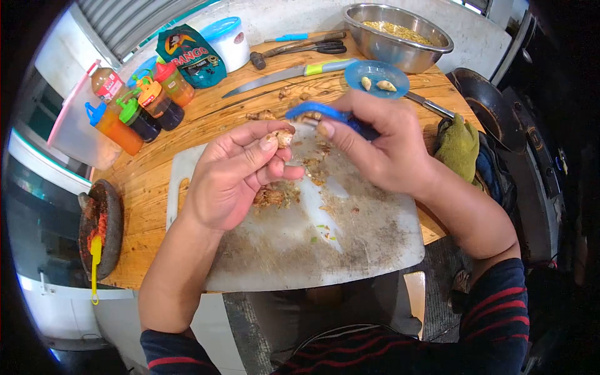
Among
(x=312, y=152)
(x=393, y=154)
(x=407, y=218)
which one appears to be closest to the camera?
(x=393, y=154)

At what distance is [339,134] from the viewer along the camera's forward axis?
0.512ft

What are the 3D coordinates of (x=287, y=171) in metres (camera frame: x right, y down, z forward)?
(-0.013, -0.019, 0.182)

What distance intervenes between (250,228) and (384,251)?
18.2 centimetres

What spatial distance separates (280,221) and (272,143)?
0.12 m

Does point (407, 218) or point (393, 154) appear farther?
point (407, 218)

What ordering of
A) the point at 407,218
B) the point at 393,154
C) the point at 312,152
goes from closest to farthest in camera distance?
the point at 393,154
the point at 407,218
the point at 312,152

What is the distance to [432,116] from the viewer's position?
289 mm

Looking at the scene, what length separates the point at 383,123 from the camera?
0.433 ft

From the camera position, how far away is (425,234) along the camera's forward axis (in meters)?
0.23

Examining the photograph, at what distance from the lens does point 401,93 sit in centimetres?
29.3

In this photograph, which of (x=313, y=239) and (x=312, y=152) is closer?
(x=313, y=239)

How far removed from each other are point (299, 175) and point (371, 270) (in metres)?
0.15

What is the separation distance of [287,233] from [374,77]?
1.132ft

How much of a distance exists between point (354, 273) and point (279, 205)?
134 millimetres

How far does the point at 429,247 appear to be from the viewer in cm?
96.1

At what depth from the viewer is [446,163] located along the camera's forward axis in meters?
0.23

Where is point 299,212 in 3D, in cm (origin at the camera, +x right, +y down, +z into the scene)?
(-0.3, 2.7, 25.4)

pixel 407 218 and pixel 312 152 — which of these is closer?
pixel 407 218

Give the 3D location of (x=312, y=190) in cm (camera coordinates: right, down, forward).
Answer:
(1.6, -0.2, 26.2)

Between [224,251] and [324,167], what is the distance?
18.5 cm

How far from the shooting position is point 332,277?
222 mm

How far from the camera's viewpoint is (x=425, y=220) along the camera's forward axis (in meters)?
0.24
